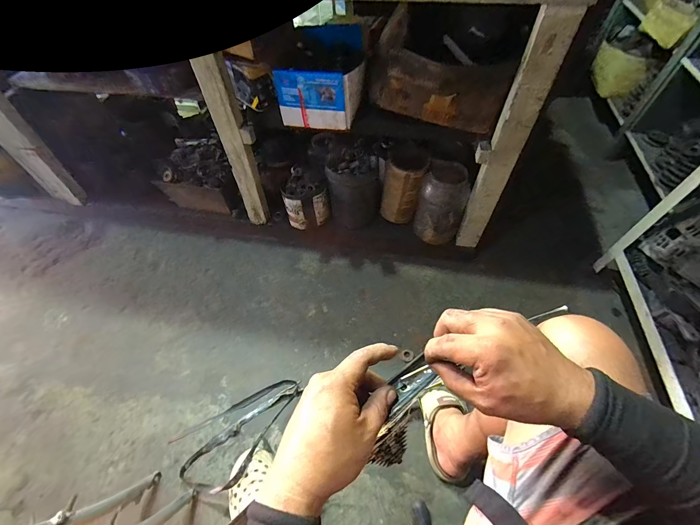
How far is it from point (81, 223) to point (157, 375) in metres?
0.766

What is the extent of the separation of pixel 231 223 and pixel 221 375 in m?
0.555

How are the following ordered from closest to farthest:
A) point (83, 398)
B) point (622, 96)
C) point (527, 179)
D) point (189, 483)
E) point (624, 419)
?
point (624, 419), point (189, 483), point (83, 398), point (527, 179), point (622, 96)

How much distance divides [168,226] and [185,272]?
23.3 cm

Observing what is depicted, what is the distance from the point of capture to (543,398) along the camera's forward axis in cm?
26.8

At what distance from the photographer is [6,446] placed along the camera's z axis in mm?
834

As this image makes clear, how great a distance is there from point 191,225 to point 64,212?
1.619ft

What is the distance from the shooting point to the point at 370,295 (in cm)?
105.9

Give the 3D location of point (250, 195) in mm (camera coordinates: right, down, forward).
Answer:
(-329, -220, 1040)

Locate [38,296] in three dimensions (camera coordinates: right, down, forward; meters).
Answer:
(-1.053, 0.116, 1.067)

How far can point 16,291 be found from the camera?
1085mm

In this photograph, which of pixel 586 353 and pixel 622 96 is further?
pixel 622 96

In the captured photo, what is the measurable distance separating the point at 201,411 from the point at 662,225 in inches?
54.24

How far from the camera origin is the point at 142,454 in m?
0.802

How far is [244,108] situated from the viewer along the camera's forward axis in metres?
0.928

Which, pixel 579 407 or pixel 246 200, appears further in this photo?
pixel 246 200

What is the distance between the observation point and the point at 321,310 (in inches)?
40.71

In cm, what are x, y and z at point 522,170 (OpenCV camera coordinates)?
(64.7, -34.3, 118.0)

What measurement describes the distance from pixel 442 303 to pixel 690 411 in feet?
2.021

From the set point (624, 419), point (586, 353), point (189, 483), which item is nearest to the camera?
point (624, 419)

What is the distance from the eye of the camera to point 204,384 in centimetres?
89.1

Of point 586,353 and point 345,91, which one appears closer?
point 586,353

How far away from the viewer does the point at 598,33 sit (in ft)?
5.142
